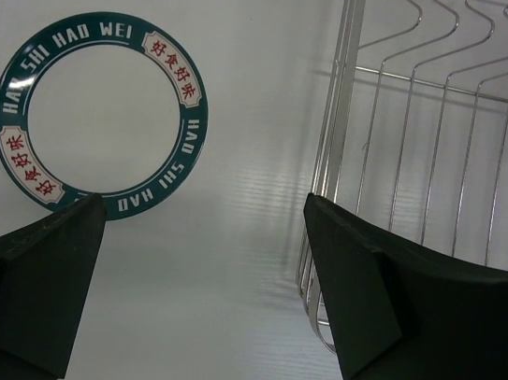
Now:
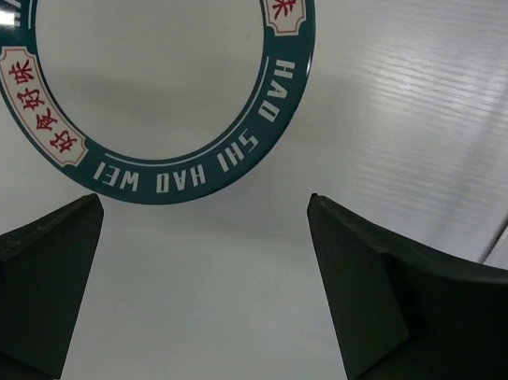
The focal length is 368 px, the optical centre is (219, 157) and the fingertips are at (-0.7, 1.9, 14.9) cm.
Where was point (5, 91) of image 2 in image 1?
[2, 155]
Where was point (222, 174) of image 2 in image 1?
[163, 190]
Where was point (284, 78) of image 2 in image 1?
[194, 129]
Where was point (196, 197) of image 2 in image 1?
[148, 208]
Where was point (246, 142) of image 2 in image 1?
[176, 168]
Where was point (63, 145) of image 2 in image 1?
[45, 190]
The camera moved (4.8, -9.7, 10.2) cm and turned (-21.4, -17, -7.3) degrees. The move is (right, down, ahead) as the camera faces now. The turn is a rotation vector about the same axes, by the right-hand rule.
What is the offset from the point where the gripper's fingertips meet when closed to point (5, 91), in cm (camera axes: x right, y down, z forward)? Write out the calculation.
Same point in image 1: (2, 155)
Lens distortion: small
Corrected for the turn = (2, 155) rotated by (21.4, 17, 7.3) degrees = (130, -2)
Parallax in x = 130 - 5 = 125 px
Pixels from centre = 130 - 219 = -89 px
Depth = (focal length · move right - pixels from centre · move ahead) / parallax = (368 · 4.8 - (-89) · 10.2) / 125 = (1766.4 - (-907.8)) / 125 = 2674.2 / 125 = 21.4 cm
Right of the camera ≈ -12.6 cm
Down from the camera ≈ -3.9 cm
From the fingertips = (right, down, depth) - fingertips = (-12.6, -3.9, 21.4) - (-0.7, 1.9, 14.9) = (-11.9, -5.8, 6.5) cm
Is that point where the fingertips would close? no
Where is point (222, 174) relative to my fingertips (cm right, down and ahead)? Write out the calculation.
Same point in image 1: (163, 190)
Lens distortion: small
Corrected for the turn = (163, 190) rotated by (21.4, 17, 7.3) degrees = (279, 48)
Parallax in y = 48 - 174 = -126 px
Pixels from centre = 48 - 157 = -109 px
Depth = (focal length · move down - pixels from centre · move ahead) / parallax = (368 · (-9.7) - (-109) · 10.2) / (-126) = (-3569.6 - (-1111.8)) / (-126) = -2457.8 / (-126) = 19.5 cm
Right of the camera = (x - centre x) · depth / focal length = (222 - 219) · 19.5 / 368 = 0.2 cm
Down from the camera = (y - centre y) · depth / focal length = (174 - 157) · 19.5 / 368 = 0.9 cm
From the fingertips = (right, down, depth) - fingertips = (0.2, 0.9, 19.5) - (-0.7, 1.9, 14.9) = (0.9, -1.0, 4.6) cm
Is that point where the fingertips would close? no
